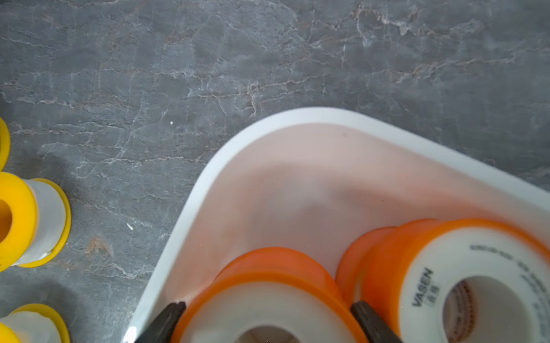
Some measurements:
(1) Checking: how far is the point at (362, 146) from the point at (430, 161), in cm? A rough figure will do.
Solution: Around 2 cm.
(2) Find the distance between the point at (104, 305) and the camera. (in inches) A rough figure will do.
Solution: Depth: 6 in.
